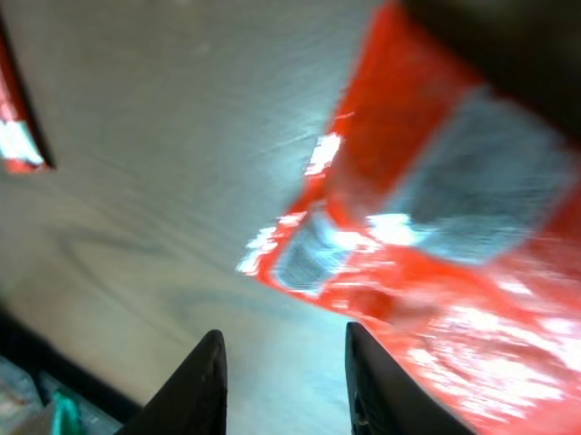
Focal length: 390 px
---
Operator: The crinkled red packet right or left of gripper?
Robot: left
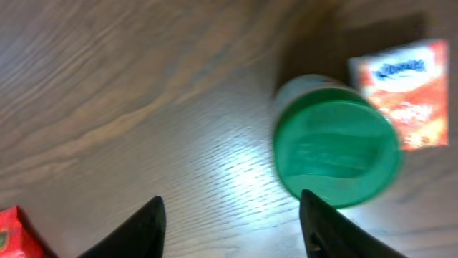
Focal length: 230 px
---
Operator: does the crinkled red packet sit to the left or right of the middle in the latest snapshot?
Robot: right
